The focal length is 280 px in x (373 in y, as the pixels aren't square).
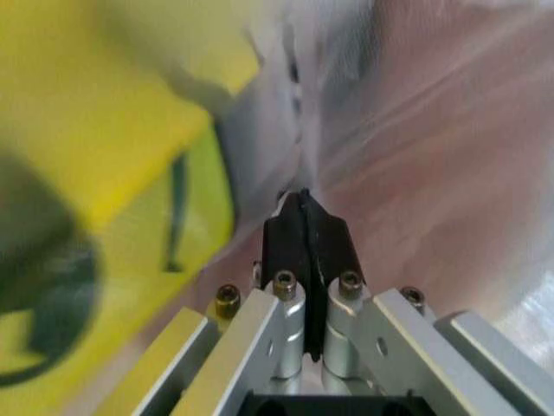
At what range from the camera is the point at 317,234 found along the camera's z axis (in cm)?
11.3

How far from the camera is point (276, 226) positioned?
118mm

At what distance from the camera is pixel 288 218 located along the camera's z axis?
121 mm
